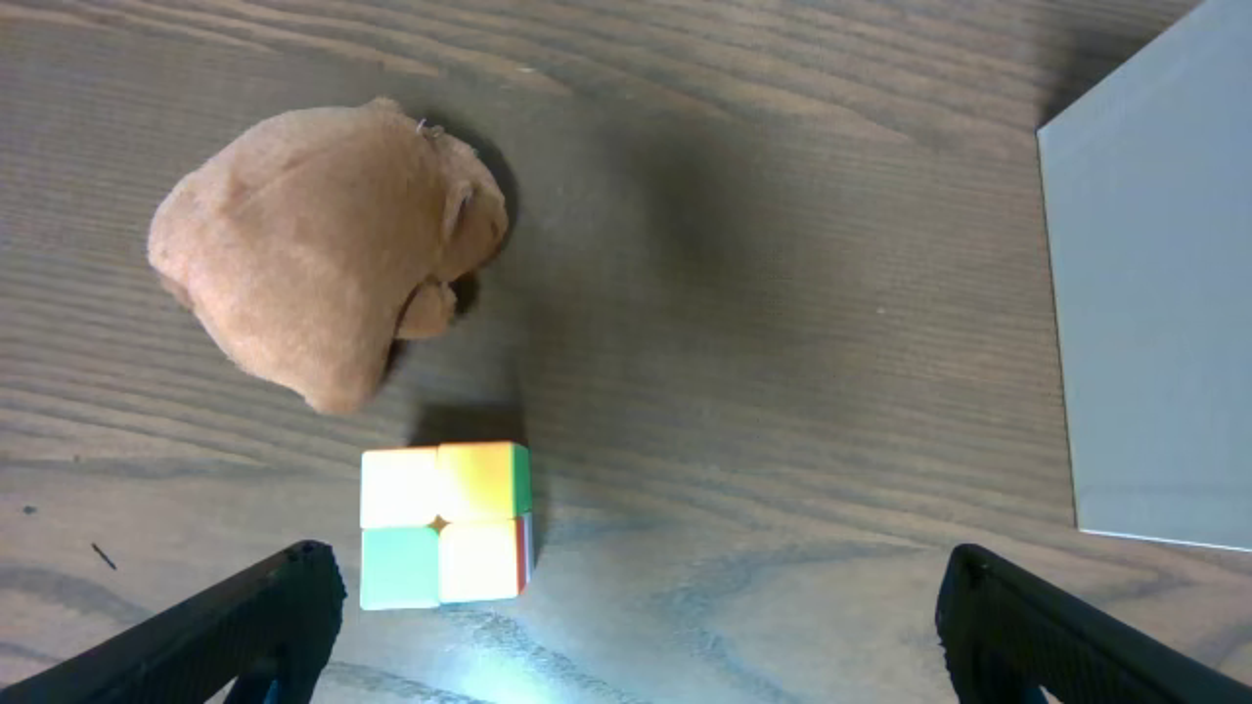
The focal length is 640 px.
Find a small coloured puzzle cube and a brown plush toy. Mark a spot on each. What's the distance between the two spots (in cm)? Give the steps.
Small coloured puzzle cube: at (445, 495), depth ≈ 20.3 cm
Brown plush toy: at (319, 233), depth ≈ 18.6 cm
Difference across the image ≈ 8.7 cm
Depth difference = 20.3 − 18.6 = 1.7 cm
Straight-line distance = √(difference across the image² + depth difference²) = √(8.7² + 1.7²) = 8.9 cm
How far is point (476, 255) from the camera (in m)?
0.240
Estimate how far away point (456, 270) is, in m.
0.235
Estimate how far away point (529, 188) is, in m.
0.279
